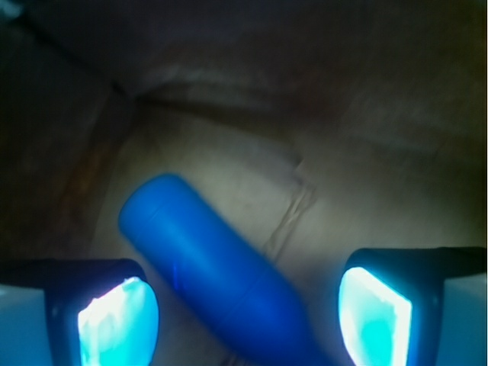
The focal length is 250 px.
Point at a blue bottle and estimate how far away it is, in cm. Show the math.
Pixel: (234, 290)
Edge pixels: (195, 314), (257, 253)
Apparent span = sqrt((257 - 195)^2 + (314 - 253)^2) = 87 px
Real span ≈ 3.3 cm
Distance = focal length * real span / apparent span = 250 * 3.3 / 87 = 9.5 cm
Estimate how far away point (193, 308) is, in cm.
9.5
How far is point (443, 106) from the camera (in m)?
0.100
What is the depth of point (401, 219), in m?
0.114
